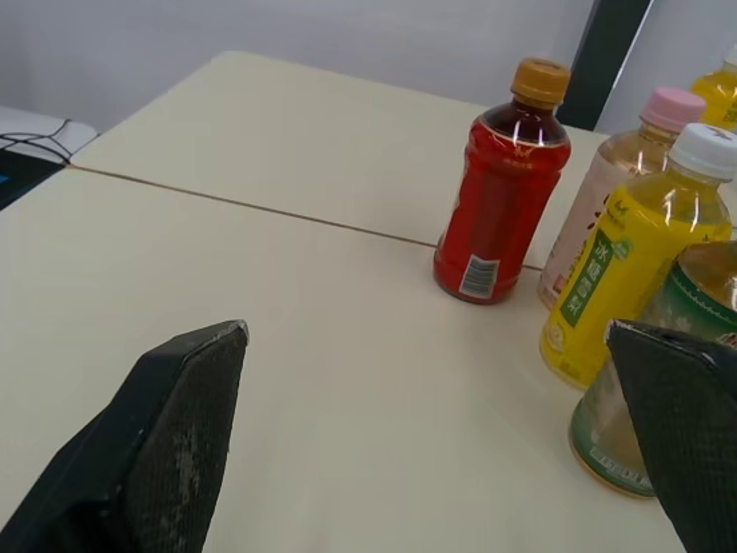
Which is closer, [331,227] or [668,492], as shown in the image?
[668,492]

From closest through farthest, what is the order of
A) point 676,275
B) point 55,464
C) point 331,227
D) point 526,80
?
point 55,464, point 676,275, point 526,80, point 331,227

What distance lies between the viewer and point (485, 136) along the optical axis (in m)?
0.309

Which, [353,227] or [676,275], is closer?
[676,275]

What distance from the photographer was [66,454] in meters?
0.062

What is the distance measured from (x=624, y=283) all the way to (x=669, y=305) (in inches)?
1.81

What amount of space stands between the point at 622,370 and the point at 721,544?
34 mm

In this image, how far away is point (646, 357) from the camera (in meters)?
0.088

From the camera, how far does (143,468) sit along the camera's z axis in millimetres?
60

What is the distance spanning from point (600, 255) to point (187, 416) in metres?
0.253

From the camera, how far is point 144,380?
0.071 meters

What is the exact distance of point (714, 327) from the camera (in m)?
0.207

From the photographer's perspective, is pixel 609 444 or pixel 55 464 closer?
pixel 55 464

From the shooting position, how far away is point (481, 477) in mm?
248

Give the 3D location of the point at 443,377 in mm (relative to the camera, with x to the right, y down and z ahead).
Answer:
(43, 58, 299)

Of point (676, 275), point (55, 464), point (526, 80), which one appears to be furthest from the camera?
point (526, 80)

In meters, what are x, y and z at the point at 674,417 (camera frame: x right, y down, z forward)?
(0.047, 0.022, 0.079)

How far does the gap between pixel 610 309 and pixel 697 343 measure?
0.696ft

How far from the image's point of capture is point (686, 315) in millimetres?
214

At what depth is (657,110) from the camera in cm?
29.4

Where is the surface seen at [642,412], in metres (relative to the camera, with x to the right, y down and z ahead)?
(0.047, 0.023, 0.088)

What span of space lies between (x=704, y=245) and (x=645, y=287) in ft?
0.134

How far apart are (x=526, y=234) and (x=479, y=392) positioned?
0.109m
